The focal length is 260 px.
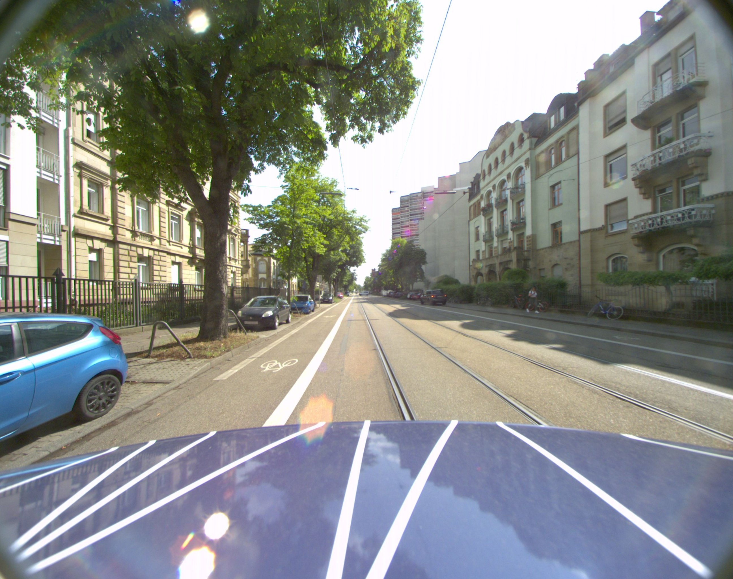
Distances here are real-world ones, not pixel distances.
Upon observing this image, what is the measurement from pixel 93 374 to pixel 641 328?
50.4 ft

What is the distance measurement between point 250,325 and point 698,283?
1932 cm

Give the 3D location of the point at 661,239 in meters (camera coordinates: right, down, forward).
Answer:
(16.67, -3.00, 14.59)

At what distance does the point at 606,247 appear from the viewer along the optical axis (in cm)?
1828

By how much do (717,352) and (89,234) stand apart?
2540cm

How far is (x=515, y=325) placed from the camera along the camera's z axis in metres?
12.0

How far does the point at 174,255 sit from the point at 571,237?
31.9 m

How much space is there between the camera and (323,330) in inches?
461

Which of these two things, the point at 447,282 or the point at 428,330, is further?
the point at 447,282

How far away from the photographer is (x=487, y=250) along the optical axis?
33.9 m

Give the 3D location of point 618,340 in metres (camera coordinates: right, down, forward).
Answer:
(8.04, 1.55, 8.26)

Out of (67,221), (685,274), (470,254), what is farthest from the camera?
(470,254)

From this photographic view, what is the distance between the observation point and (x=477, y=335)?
9.27 m

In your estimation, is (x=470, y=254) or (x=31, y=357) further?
(x=470, y=254)

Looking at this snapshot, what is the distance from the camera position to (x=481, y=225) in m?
36.3

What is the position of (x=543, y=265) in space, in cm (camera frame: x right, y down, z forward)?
(1658, -257, 2427)

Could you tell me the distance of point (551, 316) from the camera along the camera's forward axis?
1412 centimetres

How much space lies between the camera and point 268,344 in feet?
29.2

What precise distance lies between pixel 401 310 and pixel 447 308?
4.63 metres

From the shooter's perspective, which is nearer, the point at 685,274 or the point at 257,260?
the point at 685,274

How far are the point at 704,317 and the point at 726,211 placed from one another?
6.02 m

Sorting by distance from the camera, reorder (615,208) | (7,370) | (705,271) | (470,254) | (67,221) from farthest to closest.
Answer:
(470,254), (615,208), (67,221), (705,271), (7,370)

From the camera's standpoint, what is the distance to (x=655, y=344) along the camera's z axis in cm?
777
